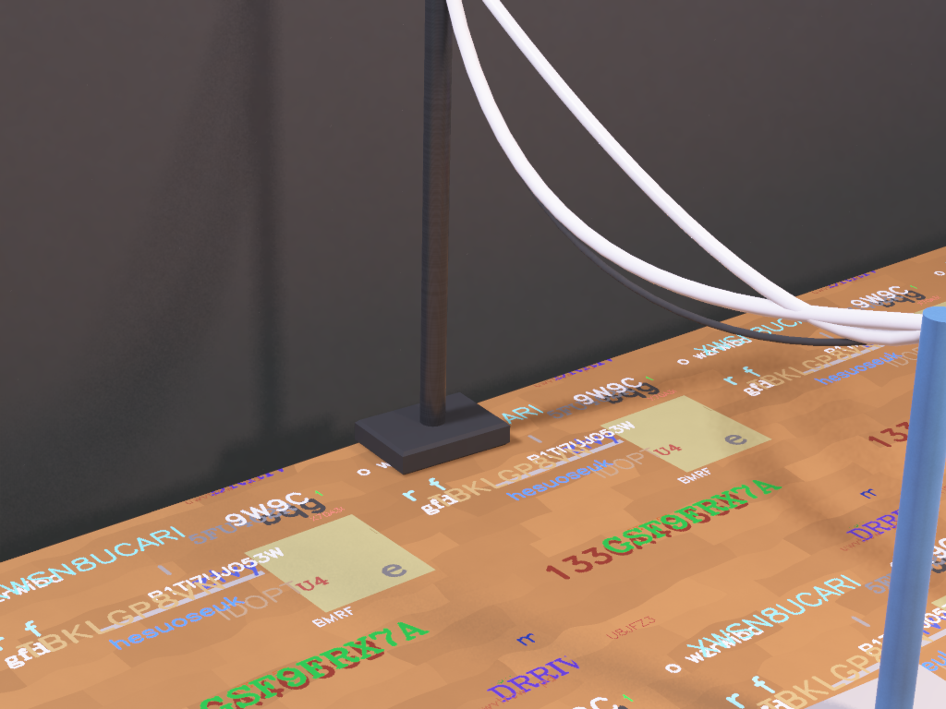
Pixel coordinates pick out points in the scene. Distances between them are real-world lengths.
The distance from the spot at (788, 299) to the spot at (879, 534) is 10 inches.
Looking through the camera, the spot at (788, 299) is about 36 inches away.
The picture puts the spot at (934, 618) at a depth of 42 inches.
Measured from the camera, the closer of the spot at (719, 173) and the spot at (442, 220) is the spot at (442, 220).
